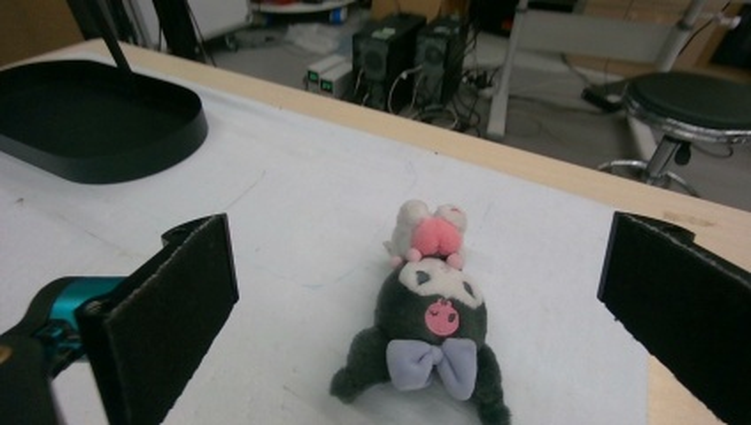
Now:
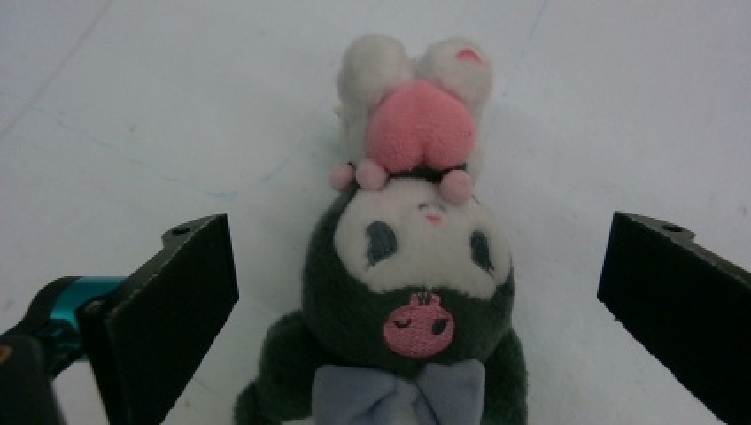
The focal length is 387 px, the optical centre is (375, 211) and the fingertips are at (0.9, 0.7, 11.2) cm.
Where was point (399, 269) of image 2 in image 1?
[432, 287]
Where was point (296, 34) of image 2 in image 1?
[357, 210]
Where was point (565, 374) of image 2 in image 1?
[526, 389]
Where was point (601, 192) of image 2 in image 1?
[531, 292]
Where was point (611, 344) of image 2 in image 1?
[550, 373]
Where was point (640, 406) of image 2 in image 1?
[573, 408]
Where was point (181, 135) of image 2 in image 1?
[288, 255]
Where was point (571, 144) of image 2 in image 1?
[511, 269]
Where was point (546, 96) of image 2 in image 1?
[495, 246]
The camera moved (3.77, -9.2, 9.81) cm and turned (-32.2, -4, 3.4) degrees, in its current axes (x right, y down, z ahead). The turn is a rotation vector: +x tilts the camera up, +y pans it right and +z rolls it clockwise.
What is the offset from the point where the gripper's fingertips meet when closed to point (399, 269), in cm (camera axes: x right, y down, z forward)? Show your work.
In image 1: (432, 287)
Lens distortion: small
Corrected for the turn = (432, 287) rotated by (32.2, 4, -3.4) degrees = (462, 56)
Parallax in y = 56 - 269 = -213 px
Pixels from centre = 56 - 211 = -155 px
Depth = (focal length · move down - pixels from centre · move ahead) / parallax = (387 · (-9.2) - (-155) · 9.81) / (-213) = (-3560.4 - (-1520.55)) / (-213) = -2039.85 / (-213) = 9.6 cm
Right of the camera = (x - centre x) · depth / focal length = (399 - 375) · 9.6 / 387 = 0.6 cm
Down from the camera = (y - centre y) · depth / focal length = (269 - 211) · 9.6 / 387 = 1.4 cm
From the fingertips = (right, down, depth) - fingertips = (0.6, 1.4, 9.6) - (0.9, 0.7, 11.2) = (-0.3, 0.7, -1.6) cm
Is that point where the fingertips would close? yes
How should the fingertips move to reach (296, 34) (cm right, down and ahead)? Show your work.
In image 1: (357, 210)
Lens distortion: small
Corrected for the turn = (357, 210) rotated by (32.2, 4, -3.4) degrees = (377, -33)
Parallax in x = 377 - 296 = 81 px
Pixels from centre = 377 - 375 = 2 px
Depth = (focal length · move right - pixels from centre · move ahead) / parallax = (387 · 3.77 - 2 · 9.81) / 81 = (1458.99 - 19.62) / 81 = 1439.37 / 81 = 17.8 cm
Right of the camera = (x - centre x) · depth / focal length = (296 - 375) · 17.8 / 387 = -3.6 cm
Down from the camera = (y - centre y) · depth / focal length = (34 - 211) · 17.8 / 387 = -8.1 cm
From the fingertips = (right, down, depth) - fingertips = (-3.6, -8.1, 17.8) - (0.9, 0.7, 11.2) = (-4.5, -8.8, 6.6) cm
Is that point where the fingertips would close? no
